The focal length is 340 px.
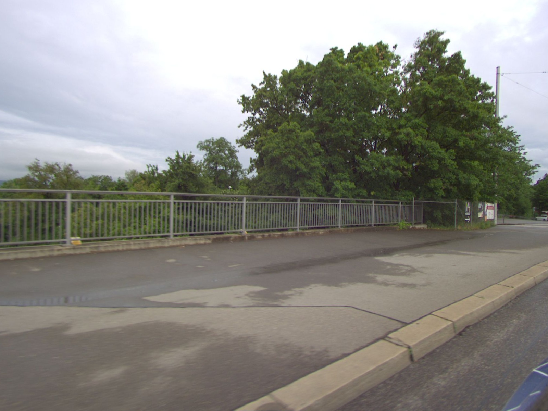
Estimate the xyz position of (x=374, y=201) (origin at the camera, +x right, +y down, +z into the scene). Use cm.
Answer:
(531, -19, 1802)

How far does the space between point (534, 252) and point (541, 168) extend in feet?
56.9

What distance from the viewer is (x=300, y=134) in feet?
53.3

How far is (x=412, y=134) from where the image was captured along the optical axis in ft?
52.3

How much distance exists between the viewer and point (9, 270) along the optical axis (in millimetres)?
5758

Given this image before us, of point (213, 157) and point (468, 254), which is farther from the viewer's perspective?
point (213, 157)

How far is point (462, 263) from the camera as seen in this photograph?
23.8 ft

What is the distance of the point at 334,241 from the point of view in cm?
1049

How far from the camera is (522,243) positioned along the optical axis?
11.3 metres

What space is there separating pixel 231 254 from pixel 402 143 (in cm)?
1506

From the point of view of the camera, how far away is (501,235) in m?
14.3

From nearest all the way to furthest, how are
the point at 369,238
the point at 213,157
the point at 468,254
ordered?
1. the point at 468,254
2. the point at 369,238
3. the point at 213,157

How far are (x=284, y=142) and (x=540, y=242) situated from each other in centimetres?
1044

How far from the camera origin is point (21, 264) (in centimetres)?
617

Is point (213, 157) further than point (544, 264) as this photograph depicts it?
Yes

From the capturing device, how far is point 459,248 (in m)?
9.72

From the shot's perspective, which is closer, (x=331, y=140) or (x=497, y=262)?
(x=497, y=262)

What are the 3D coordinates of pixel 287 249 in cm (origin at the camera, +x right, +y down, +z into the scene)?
(34, 108, 876)

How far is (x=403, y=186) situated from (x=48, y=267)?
1946 cm

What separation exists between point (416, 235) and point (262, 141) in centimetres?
992

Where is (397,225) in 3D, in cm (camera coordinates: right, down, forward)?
(586, 91, 1620)

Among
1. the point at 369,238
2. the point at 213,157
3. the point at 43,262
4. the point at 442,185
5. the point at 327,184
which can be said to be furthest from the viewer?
the point at 213,157

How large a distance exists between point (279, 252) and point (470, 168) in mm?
15916
